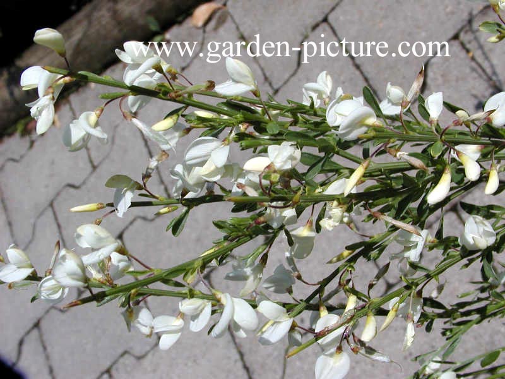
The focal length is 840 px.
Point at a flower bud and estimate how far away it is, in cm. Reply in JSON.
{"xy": [440, 188], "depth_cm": 31.5}
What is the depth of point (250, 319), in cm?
31.8
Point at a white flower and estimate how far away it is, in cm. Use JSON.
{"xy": [44, 95], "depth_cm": 31.4}
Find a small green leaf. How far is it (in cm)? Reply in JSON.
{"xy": [372, 101], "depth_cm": 34.1}
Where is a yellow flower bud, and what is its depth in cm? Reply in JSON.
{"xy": [356, 177], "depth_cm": 30.7}
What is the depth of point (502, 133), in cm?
34.4
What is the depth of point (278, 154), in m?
0.308
